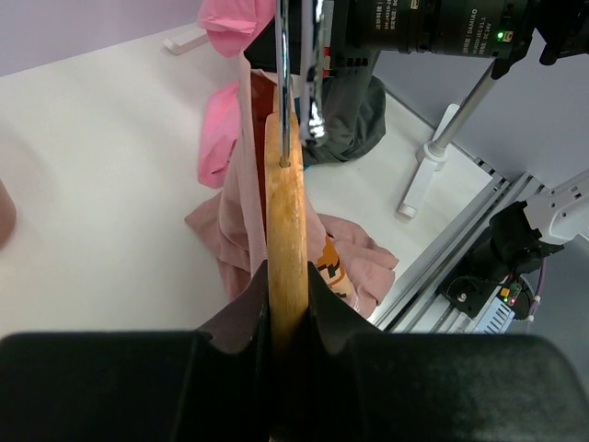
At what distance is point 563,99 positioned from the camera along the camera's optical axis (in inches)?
26.11

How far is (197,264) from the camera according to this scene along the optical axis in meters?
0.51

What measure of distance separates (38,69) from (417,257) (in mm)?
742

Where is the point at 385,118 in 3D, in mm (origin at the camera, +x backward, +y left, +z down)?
(-761, -190, -225)

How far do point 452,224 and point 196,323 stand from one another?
1.568 ft

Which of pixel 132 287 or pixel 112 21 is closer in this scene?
pixel 132 287

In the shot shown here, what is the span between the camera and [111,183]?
1.799ft

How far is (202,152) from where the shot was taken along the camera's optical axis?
0.59 m

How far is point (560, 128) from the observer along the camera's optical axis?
690 mm

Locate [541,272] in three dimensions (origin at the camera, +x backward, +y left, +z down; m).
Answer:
(-0.623, -0.431, 0.084)

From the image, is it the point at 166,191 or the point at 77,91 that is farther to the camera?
the point at 77,91

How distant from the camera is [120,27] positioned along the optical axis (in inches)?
27.10

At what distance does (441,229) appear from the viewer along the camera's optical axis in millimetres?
642

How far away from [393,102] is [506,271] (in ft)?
1.46

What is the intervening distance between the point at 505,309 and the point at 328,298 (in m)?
0.60

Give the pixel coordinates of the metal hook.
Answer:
[281, 55]

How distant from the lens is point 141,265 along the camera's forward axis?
0.49 m
